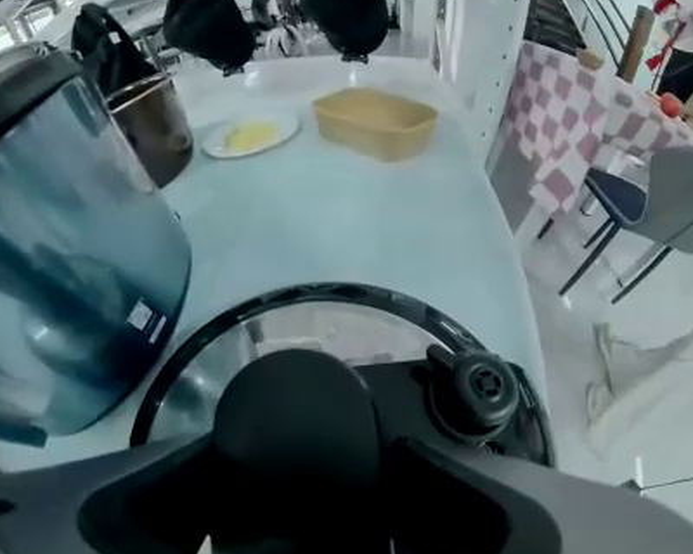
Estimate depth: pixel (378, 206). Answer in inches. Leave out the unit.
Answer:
11.0
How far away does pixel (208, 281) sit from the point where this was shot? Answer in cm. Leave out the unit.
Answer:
22.4
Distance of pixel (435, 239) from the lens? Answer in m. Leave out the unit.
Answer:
0.251
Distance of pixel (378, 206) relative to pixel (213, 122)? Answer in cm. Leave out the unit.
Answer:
41.4
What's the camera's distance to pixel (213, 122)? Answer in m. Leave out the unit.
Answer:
0.452
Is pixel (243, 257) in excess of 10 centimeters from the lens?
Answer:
Yes
